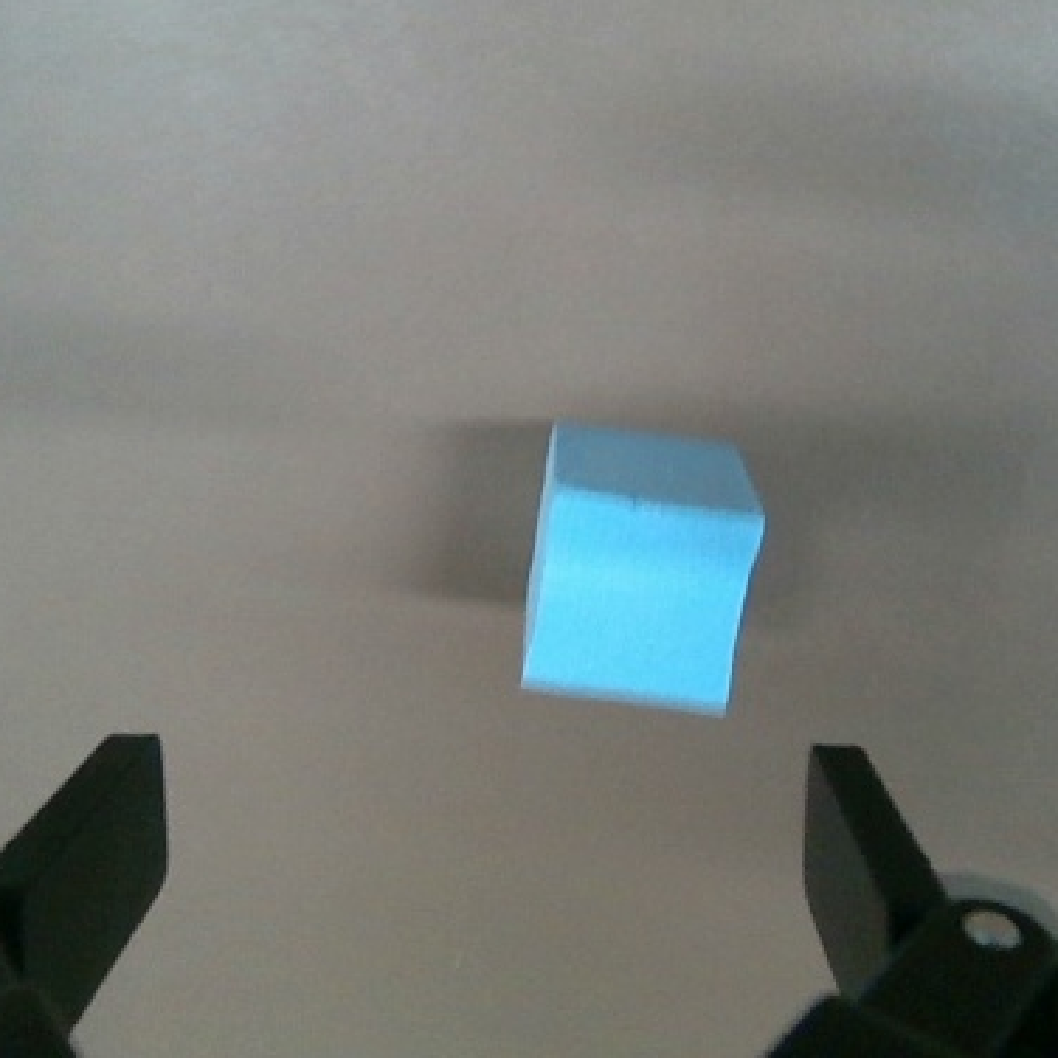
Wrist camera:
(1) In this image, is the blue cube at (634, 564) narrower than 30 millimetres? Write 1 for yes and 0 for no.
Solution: 0
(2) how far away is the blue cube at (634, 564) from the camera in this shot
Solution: It's about 29.6 centimetres away.
